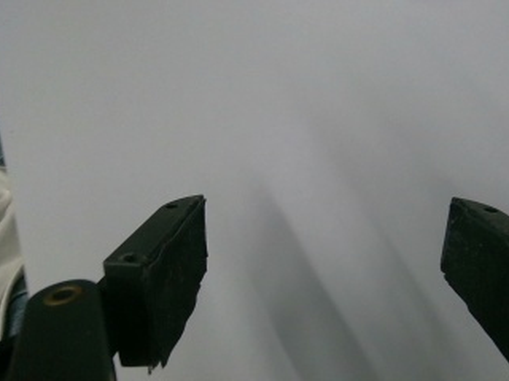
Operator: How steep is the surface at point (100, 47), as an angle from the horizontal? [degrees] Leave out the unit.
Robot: 0
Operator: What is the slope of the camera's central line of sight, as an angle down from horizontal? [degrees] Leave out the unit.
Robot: 63
